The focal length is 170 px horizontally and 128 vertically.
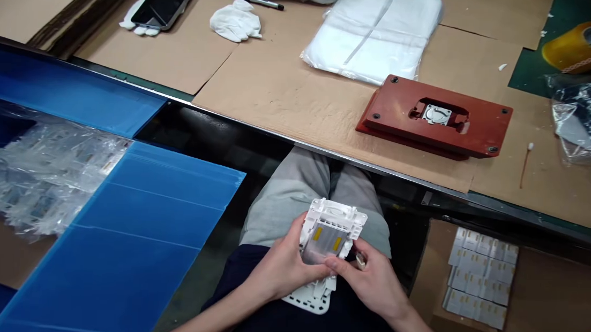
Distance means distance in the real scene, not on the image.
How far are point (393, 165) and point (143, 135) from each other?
1280 mm

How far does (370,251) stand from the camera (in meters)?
0.247

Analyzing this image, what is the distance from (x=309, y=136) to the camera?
0.312 metres

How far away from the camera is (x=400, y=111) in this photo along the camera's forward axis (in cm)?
24.9

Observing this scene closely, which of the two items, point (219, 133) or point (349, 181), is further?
point (219, 133)

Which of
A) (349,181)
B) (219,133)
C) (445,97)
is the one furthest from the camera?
(219,133)

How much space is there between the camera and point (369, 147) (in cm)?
30.5

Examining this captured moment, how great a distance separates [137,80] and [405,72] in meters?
0.518

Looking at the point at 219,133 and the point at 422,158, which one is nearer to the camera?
the point at 422,158

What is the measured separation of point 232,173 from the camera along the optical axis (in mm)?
385

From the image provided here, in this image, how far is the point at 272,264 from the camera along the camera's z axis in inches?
9.42

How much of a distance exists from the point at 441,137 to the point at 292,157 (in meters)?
0.316

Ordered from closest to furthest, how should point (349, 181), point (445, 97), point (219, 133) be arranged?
point (445, 97), point (349, 181), point (219, 133)

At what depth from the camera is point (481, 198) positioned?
28.9 centimetres

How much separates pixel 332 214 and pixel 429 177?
199 millimetres

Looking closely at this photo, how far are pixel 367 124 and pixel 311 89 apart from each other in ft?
0.498

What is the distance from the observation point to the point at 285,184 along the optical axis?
16.52 inches

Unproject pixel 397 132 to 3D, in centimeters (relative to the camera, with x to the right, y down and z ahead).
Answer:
(16.3, -7.1, 26.0)

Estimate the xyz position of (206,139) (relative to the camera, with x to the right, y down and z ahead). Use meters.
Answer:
(-0.511, -0.210, 1.029)

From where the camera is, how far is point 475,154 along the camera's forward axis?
24.6cm

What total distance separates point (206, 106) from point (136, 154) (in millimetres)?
187

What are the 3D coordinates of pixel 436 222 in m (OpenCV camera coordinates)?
(0.412, 0.220, 0.487)
